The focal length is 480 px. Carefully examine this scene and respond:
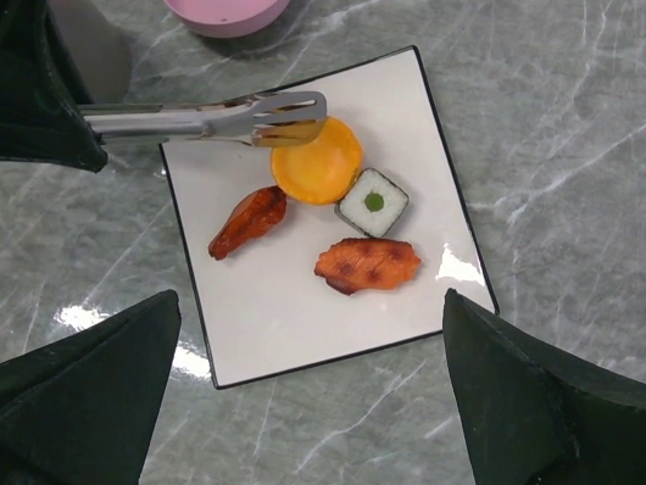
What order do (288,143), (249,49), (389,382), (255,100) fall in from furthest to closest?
1. (249,49)
2. (389,382)
3. (288,143)
4. (255,100)

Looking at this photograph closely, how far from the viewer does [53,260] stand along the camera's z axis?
0.395m

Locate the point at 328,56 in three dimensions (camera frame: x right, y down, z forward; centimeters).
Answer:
(0.5, -15.4, 39.5)

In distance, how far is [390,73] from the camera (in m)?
0.370

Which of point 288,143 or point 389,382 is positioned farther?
point 389,382

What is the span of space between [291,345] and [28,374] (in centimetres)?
28.1

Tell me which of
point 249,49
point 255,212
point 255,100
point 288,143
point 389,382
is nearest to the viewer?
point 255,100

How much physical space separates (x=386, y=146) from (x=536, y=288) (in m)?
0.159

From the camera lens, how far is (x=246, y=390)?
1.228 feet

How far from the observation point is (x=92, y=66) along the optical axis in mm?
355

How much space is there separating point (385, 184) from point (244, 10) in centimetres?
19.2

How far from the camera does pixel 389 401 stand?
0.367 metres

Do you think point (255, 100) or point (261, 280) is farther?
point (261, 280)

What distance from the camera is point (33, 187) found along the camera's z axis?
1.318ft

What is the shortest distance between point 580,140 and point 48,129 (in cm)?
36.9

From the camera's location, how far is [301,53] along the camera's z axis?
1.304 ft

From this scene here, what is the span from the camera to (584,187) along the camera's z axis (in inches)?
14.66

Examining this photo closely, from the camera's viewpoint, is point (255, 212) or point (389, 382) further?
point (389, 382)

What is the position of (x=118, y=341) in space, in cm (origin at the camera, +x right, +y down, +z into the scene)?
(-4.6, 2.2, 10.7)

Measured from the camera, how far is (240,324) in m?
0.360

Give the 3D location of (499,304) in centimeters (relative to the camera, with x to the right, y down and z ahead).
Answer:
(13.6, 4.8, 36.8)

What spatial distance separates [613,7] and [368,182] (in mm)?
252
